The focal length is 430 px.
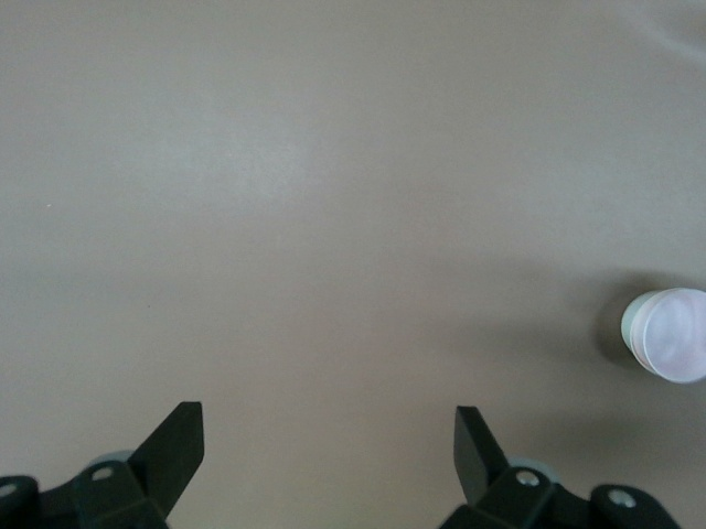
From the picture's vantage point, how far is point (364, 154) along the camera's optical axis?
0.590 m

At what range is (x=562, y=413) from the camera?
0.612 meters

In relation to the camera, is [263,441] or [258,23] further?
[263,441]

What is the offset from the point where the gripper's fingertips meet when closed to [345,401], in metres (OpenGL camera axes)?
(-0.005, -0.134, -0.467)

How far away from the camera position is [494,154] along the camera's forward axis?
0.580 meters

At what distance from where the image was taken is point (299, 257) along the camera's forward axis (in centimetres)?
61.2

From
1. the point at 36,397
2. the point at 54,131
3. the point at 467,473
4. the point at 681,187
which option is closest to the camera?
the point at 467,473

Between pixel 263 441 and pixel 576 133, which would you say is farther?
pixel 263 441

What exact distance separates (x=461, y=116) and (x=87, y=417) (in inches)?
28.25

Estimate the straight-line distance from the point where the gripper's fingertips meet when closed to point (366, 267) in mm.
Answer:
448

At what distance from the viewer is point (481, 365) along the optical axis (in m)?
0.612

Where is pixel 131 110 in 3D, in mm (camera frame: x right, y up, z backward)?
(-320, 226, -604)

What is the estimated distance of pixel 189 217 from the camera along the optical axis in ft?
2.021

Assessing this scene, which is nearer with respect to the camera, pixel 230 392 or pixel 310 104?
pixel 310 104

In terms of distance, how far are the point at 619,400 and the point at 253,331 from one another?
1.759 feet

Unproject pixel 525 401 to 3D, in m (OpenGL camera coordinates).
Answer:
(0.244, -0.191, -0.614)

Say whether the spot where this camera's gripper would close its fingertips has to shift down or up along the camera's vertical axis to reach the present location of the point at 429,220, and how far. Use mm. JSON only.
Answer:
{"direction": "up", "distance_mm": 129}

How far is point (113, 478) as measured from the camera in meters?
0.105

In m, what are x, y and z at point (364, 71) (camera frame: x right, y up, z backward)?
(0.011, 0.269, -0.578)

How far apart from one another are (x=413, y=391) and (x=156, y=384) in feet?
1.276

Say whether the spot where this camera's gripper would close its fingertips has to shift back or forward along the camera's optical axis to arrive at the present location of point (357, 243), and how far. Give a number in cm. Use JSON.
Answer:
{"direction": "forward", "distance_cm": 44.0}

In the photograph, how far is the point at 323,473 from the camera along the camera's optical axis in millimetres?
646

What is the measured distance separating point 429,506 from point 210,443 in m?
0.347

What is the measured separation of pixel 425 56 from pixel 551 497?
58.2cm

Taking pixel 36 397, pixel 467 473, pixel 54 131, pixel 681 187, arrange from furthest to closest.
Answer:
1. pixel 36 397
2. pixel 54 131
3. pixel 681 187
4. pixel 467 473

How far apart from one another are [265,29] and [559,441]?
716 mm

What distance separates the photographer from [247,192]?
60.7 cm
